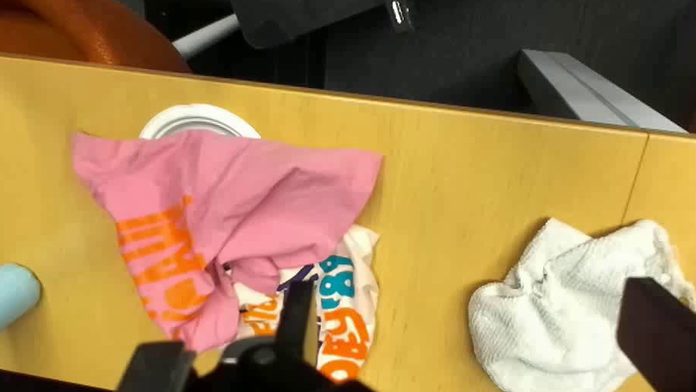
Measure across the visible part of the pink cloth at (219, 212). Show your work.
Physical size ≈ 26.1 cm
Endpoints: (203, 351), (228, 137)
Apparent size = √((228 - 203)² + (351 - 137)²) = 215 px
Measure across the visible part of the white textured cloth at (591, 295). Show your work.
Physical size ≈ 24.5 cm
Endpoints: (493, 382), (665, 231)
Apparent size = √((665 - 493)² + (382 - 231)²) = 229 px
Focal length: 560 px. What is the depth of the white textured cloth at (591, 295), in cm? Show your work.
Distance = focal length × physical size / apparent size = 560 × 24.5 / 229 = 59.9 cm
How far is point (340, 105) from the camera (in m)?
0.59
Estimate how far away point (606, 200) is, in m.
0.59
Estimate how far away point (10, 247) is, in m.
0.74
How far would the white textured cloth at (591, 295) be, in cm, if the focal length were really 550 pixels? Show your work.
Distance = focal length × physical size / apparent size = 550 × 24.5 / 229 = 58.8 cm
